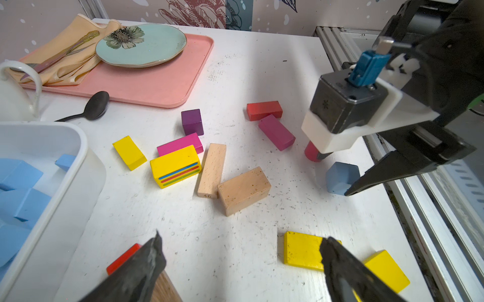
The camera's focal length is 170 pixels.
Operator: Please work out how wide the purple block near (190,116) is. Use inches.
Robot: About 1.1 inches.
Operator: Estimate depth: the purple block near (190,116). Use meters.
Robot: About 0.265 meters.
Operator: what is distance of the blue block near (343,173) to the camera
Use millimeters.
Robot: About 213 millimeters.
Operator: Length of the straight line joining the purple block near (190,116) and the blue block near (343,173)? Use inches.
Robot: About 8.9 inches.
